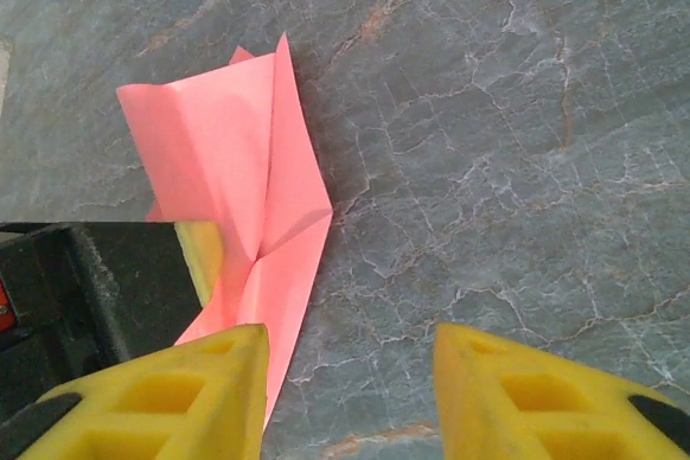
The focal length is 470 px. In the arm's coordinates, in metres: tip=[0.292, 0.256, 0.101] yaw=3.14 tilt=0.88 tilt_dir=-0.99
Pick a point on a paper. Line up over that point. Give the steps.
Paper: at (221, 136)
Going straight down, the gripper lands at: (487, 321)
Offset right in the image ≈ -0.120 m
Offset up in the image ≈ 0.085 m
Image right, in the arm's axes = (cos(yaw), sin(yaw)) = (cos(3.14), sin(3.14)) = (-1.000, 0.002)
Image up, in the arm's axes = (-sin(yaw), cos(yaw)) = (-0.002, -1.000)
Move = offset right * image right + offset up * image up = -0.120 * (-1.000, 0.002) + 0.085 * (-0.002, -1.000) = (0.120, -0.085) m
Target = tip + move = (0.292, 0.256) + (0.120, -0.085) = (0.412, 0.171) m
Distance to move = sqrt(0.120^2 + (-0.085)^2) = 0.147 m
Lined up before the move (within 0.02 m)? 0.147 >= 0.02, so no
